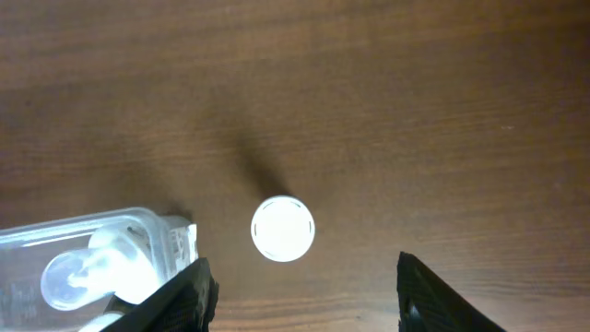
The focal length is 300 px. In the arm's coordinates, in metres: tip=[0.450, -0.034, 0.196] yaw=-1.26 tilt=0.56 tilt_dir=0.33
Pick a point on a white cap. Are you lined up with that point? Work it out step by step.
White cap: pixel (283, 226)
Spot straight below the gripper: (294, 245)
Gap right in the image ≈ -0.006 m
Gap up in the image ≈ 0.010 m
Image right, in the arm's axes = (cos(yaw), sin(yaw)) = (cos(-1.26), sin(-1.26)) = (0.306, -0.952)
Image up, in the arm's axes = (-sin(yaw), cos(yaw)) = (0.952, 0.306)
Move = gap right × image right + gap up × image up = -0.006 × (0.306, -0.952) + 0.010 × (0.952, 0.306) = (0.008, 0.009) m
New position = tip + move = (0.450, -0.034) + (0.008, 0.009) = (0.458, -0.025) m
Length of the move = √(0.008² + 0.009²) = 0.012 m
Lined up (within 0.02 m)? 0.012 < 0.02, so yes
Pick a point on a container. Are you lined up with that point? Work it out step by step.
Container: pixel (80, 261)
Spot straight below the gripper: (294, 245)
Gap right in the image ≈ -0.122 m
Gap up in the image ≈ -0.011 m
Image right, in the arm's axes = (cos(yaw), sin(yaw)) = (cos(-1.26), sin(-1.26)) = (0.306, -0.952)
Image up, in the arm's axes = (-sin(yaw), cos(yaw)) = (0.952, 0.306)
Move = gap right × image right + gap up × image up = -0.122 × (0.306, -0.952) + (-0.011) × (0.952, 0.306) = (-0.048, 0.113) m
New position = tip + move = (0.450, -0.034) + (-0.048, 0.113) = (0.402, 0.079) m
Length of the move = √((-0.048)² + 0.113²) = 0.123 m
Lined up (within 0.02 m)? 0.123 ≥ 0.02, so no
